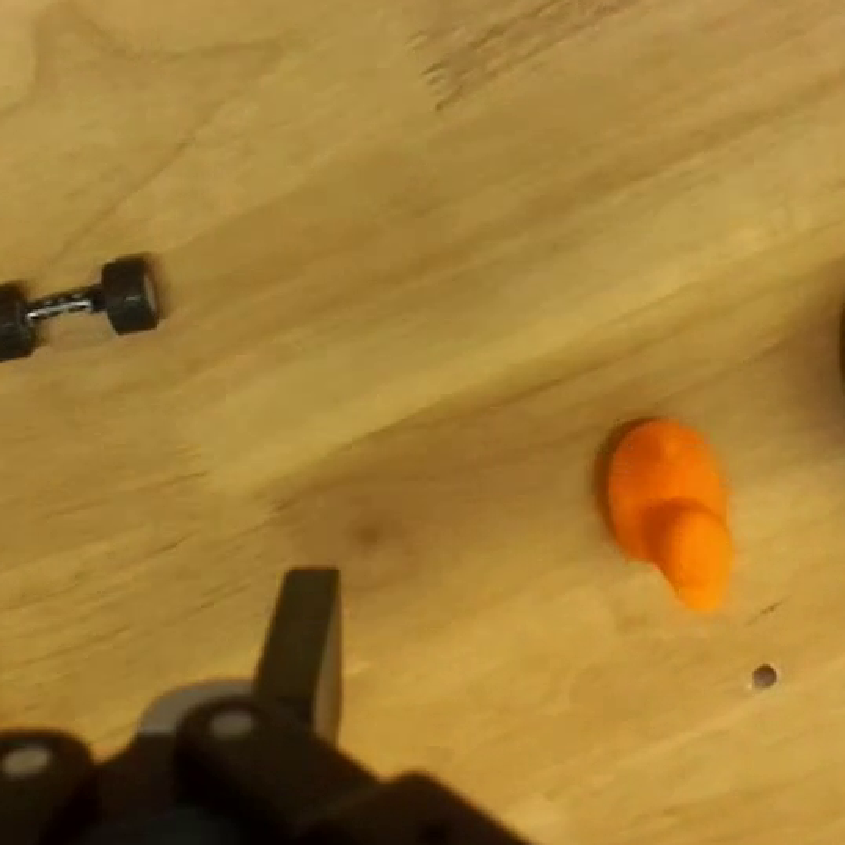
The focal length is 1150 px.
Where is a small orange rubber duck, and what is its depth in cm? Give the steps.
Location: (668, 492)
Edges: (658, 420), (676, 592)
Size in pixels = √((676 - 658)² + (592 - 420)²) = 173 px
Real size ≈ 5.4 cm
Depth = focal length × real size / size in pixels = 1150 × 5.4 / 173 = 35.9 cm
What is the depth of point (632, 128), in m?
0.332
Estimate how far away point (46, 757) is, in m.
0.107
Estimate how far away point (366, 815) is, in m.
0.093
